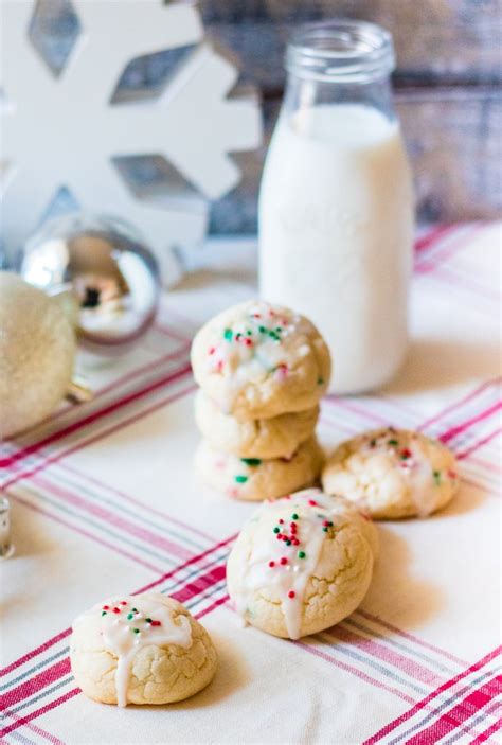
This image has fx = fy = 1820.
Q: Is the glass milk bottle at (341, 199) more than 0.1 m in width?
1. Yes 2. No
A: 2. No
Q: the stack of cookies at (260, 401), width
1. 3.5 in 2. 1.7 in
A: 2. 1.7 in
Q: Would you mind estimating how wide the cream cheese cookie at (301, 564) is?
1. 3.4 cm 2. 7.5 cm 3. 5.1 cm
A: 3. 5.1 cm
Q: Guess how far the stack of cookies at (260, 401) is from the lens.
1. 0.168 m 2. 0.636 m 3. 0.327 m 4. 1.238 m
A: 2. 0.636 m
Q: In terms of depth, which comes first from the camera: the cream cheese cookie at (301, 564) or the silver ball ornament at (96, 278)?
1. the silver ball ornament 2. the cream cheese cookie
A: 2. the cream cheese cookie
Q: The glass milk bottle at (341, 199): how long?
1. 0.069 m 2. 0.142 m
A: 2. 0.142 m
